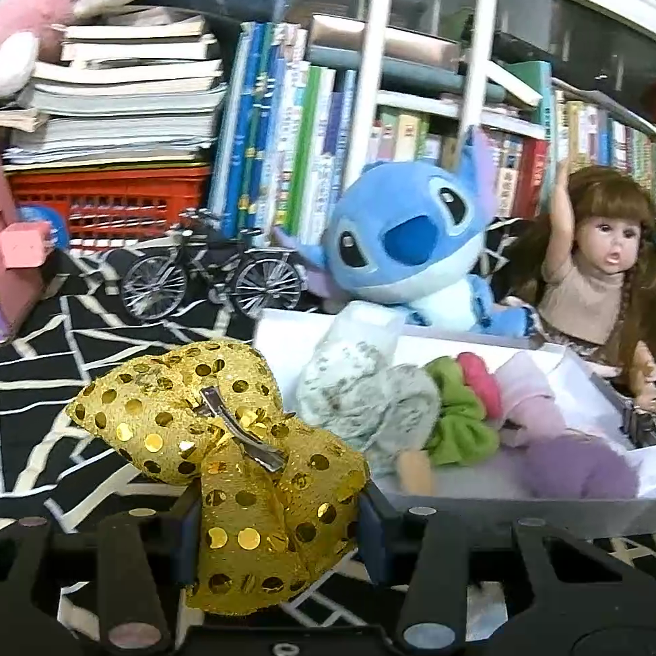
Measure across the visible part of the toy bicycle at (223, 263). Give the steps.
Real span: about 15.5 cm
Endpoints: (130, 267), (291, 261)
Span in pixels = sqrt((291 - 130)^2 + (267 - 261)^2) = 161 px
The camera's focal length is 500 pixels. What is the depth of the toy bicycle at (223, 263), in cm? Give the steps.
Distance = focal length * real span / span in pixels = 500 * 15.5 / 161 = 48.1 cm
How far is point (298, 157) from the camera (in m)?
0.488
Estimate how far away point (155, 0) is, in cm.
40.2
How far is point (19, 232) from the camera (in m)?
0.379
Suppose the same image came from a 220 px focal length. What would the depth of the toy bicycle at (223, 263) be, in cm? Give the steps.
Distance = focal length * real span / span in pixels = 220 * 15.5 / 161 = 21.2 cm
